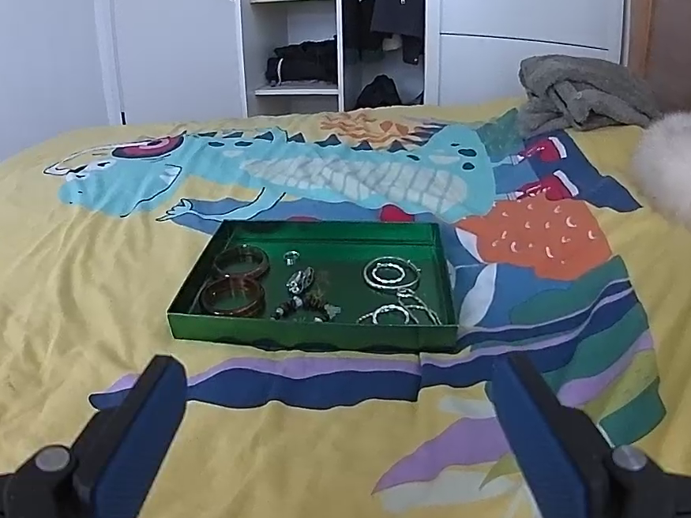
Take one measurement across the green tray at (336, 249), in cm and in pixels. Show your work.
Physical size: about 31.4 cm
Edge pixels: (185, 282), (449, 289)
Apparent size = sqrt((449 - 185)^2 + (289 - 282)^2) = 264 px
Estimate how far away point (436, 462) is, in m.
0.343
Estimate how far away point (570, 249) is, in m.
0.545
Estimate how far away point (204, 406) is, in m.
0.402
